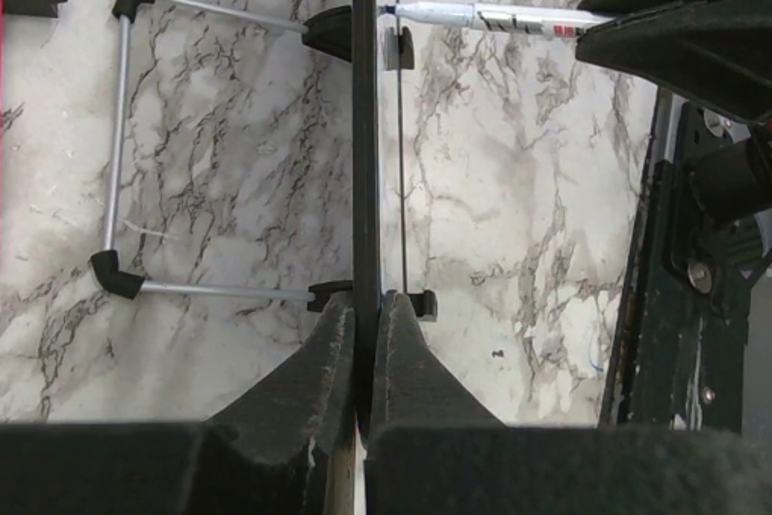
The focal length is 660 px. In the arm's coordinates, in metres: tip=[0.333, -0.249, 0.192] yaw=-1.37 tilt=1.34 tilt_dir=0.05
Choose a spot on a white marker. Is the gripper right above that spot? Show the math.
White marker: at (489, 17)
Spot straight below the gripper: (172, 412)
Gap right in the image ≈ 0.058 m
Gap up in the image ≈ 0.127 m
Image right, in the arm's axes = (cos(yaw), sin(yaw)) = (cos(-1.37), sin(-1.37)) = (0.199, -0.980)
Image up, in the arm's axes = (-sin(yaw), cos(yaw)) = (0.980, 0.199)
Move = gap right × image right + gap up × image up = 0.058 × (0.199, -0.980) + 0.127 × (0.980, 0.199) = (0.136, -0.032) m
Target = tip + move = (0.333, -0.249) + (0.136, -0.032) = (0.469, -0.281) m
Distance to move = √(0.136² + (-0.032)²) = 0.140 m
Lined up (within 0.02 m)? 0.140 ≥ 0.02, so no
